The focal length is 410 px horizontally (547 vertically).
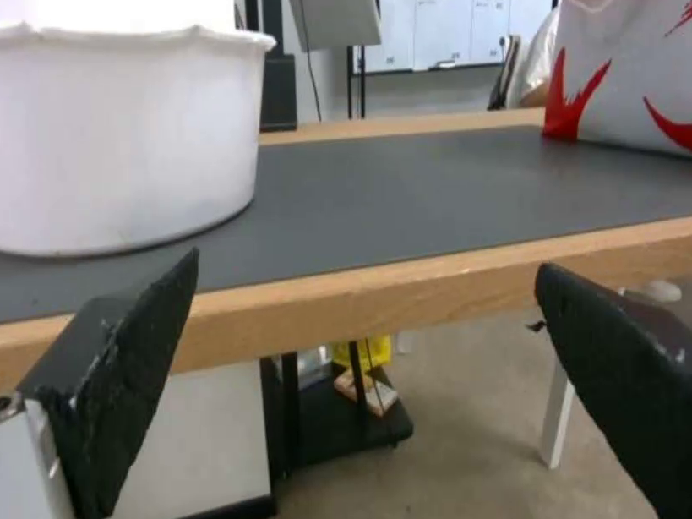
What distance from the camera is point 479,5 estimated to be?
3038 mm

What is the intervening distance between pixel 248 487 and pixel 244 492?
16 mm

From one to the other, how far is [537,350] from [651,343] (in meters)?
1.77

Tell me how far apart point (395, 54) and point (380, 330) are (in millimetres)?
2891

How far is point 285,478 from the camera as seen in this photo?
1169 mm

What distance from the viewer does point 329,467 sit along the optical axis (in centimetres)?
119.9

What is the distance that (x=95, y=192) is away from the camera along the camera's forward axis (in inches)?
9.20

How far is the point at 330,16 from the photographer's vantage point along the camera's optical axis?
189.5 cm

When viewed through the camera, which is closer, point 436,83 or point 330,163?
point 330,163

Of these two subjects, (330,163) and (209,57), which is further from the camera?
(330,163)

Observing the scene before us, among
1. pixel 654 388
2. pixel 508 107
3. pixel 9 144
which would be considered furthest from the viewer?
pixel 508 107

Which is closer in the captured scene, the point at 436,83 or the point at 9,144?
the point at 9,144

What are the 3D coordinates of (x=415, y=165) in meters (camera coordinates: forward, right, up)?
(0.454, 0.076, 0.077)

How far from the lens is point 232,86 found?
27.1 cm

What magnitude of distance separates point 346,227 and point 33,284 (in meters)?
0.20

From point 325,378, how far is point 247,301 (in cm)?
121.6

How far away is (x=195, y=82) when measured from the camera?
246 millimetres

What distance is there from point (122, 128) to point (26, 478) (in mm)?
197

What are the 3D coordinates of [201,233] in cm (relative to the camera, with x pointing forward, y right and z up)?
(29.1, -10.3, 1.4)

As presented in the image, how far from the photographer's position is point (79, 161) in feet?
0.74

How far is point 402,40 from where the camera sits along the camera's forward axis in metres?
2.90

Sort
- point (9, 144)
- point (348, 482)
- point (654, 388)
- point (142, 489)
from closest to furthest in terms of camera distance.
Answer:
point (654, 388) → point (9, 144) → point (142, 489) → point (348, 482)

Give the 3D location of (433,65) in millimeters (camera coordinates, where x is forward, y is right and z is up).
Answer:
(2982, 623, 1041)
